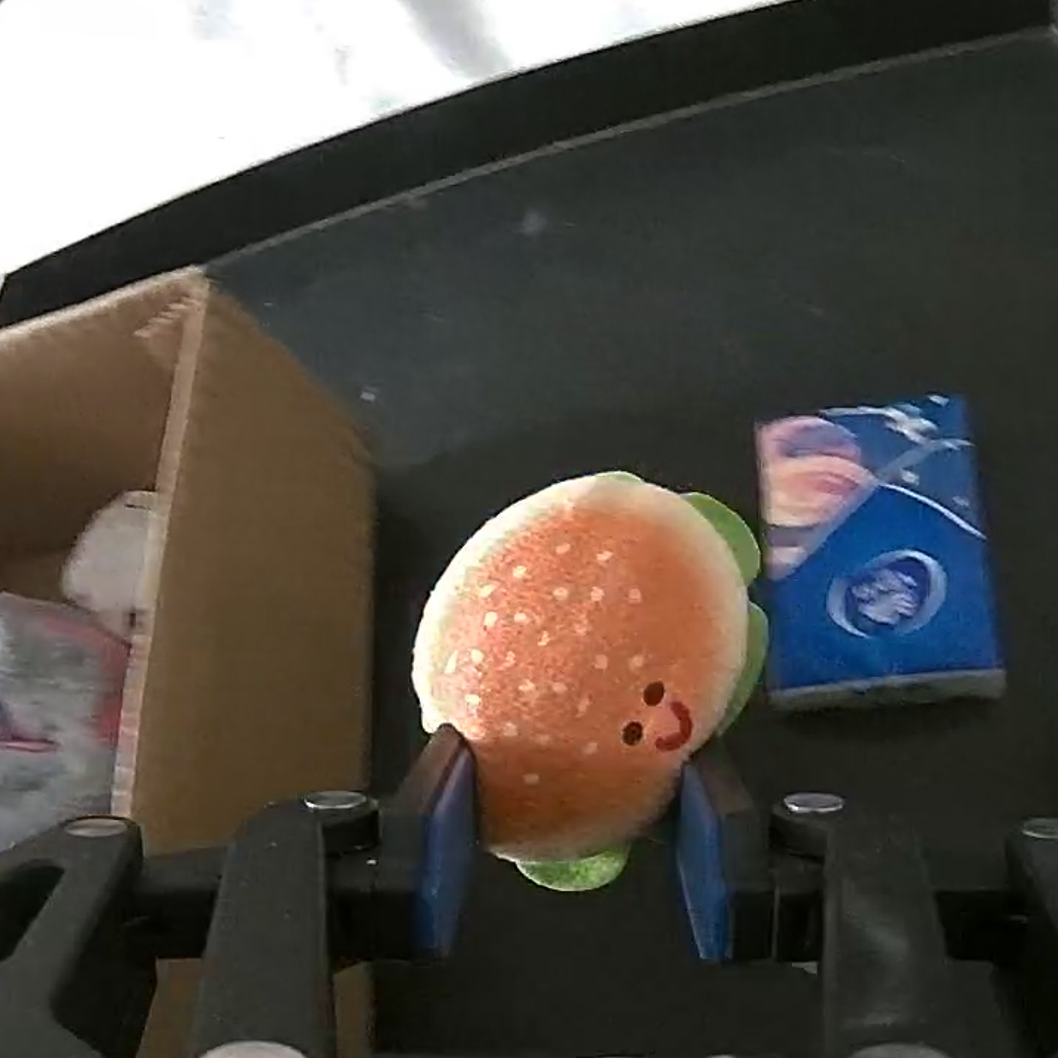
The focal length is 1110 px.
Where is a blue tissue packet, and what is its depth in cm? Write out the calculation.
Pixel: (874, 531)
Opposite edges: (767, 557), (985, 543)
Apparent size = √((985 − 767)² + (557 − 543)²) = 218 px
Real size ≈ 4.7 cm
Depth = focal length × real size / apparent size = 1110 × 4.7 / 218 = 23.9 cm
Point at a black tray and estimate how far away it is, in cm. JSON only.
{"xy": [922, 183], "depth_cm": 29.2}
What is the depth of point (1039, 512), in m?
0.240
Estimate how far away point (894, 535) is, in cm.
22.8
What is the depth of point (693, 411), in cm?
28.2
